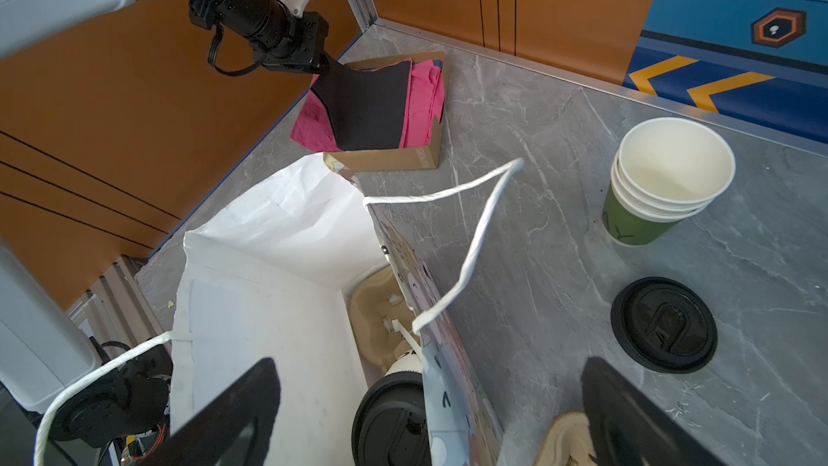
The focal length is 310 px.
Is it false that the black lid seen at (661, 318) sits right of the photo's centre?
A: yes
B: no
B
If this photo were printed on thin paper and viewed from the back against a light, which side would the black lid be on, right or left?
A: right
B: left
B
